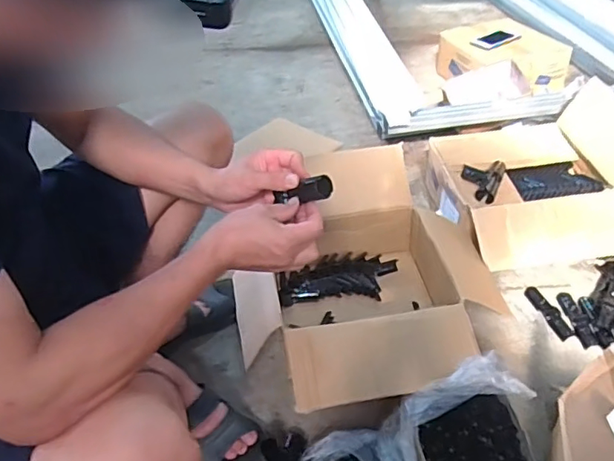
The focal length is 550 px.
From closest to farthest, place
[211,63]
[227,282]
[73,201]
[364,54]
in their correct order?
[73,201] → [227,282] → [364,54] → [211,63]

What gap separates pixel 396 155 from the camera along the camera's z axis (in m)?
1.140

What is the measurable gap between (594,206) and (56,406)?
1087mm

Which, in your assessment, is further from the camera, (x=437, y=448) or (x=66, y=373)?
(x=437, y=448)

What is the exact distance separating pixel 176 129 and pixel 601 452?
2.386 ft

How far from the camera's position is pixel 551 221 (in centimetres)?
115.5

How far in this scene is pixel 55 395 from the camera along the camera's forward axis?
49.3 cm

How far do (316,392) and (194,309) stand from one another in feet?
1.035

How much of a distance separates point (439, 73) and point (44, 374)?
1.662m

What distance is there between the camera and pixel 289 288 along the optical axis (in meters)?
1.108

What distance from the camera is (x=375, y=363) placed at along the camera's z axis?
854 millimetres

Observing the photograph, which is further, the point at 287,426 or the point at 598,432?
the point at 287,426

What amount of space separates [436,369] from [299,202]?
0.362 meters

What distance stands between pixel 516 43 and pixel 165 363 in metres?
1.477

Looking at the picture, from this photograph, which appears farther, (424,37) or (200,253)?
(424,37)

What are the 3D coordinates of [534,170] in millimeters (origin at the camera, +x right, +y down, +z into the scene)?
(529, -139, 1284)

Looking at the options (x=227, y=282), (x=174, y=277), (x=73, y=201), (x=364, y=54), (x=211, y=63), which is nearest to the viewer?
(x=174, y=277)

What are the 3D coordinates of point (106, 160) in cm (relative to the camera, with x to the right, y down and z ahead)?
(-30.0, -10.4, 81.3)

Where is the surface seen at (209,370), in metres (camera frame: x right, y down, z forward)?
(-0.181, 0.260, 1.014)

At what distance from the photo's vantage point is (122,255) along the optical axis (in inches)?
33.58

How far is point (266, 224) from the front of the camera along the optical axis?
2.092 feet

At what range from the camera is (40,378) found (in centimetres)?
48.7

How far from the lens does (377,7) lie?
235.8cm
